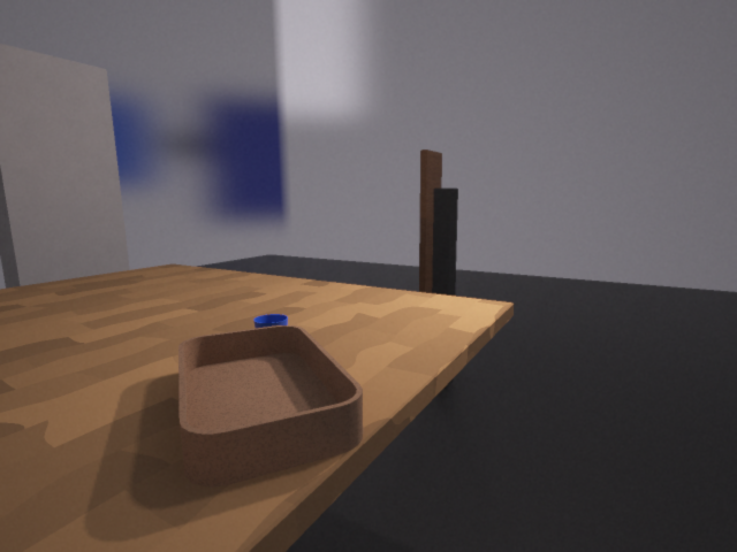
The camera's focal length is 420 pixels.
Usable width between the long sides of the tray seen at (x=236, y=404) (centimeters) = 14 centimeters
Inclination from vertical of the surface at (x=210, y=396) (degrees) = 90°
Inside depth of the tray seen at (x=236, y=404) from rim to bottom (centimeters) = 4 centimeters
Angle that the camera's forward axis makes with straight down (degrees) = 80°
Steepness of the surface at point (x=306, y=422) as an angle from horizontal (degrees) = 90°
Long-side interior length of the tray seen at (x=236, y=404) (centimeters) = 24 centimeters
